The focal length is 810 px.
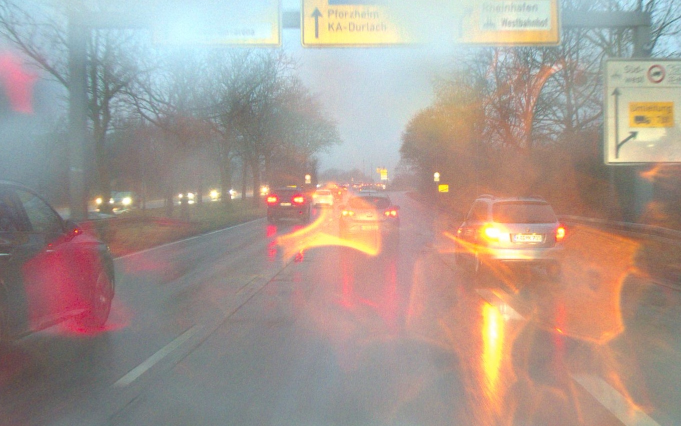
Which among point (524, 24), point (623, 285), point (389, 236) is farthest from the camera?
point (389, 236)

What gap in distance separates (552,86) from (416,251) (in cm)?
561

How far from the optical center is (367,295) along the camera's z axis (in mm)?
22132

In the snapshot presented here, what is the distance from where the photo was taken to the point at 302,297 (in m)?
21.7

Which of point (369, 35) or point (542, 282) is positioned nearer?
point (542, 282)

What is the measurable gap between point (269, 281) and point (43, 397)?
15402mm

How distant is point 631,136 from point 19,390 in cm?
1815

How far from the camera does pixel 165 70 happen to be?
21478 mm

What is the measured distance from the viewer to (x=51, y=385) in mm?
6853

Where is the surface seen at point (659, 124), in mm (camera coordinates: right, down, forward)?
(8570, -2256, 21189)

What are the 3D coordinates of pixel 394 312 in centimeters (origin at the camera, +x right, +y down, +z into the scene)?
(144, 253, 2160)

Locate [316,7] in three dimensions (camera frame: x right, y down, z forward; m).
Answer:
(-0.62, -5.15, 21.24)

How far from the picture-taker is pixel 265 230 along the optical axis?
21.7 m

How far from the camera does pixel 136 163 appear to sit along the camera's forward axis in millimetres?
21534

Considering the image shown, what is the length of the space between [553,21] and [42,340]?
16.8 m

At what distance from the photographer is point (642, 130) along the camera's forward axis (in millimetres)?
21214

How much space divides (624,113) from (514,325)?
9523 millimetres

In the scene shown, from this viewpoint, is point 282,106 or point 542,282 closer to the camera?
point 542,282

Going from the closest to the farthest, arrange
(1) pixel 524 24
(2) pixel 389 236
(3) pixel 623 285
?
(3) pixel 623 285 < (1) pixel 524 24 < (2) pixel 389 236

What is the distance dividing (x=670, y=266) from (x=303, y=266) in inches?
384

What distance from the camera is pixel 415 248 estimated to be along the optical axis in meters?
21.7

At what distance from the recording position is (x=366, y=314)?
21.6 m
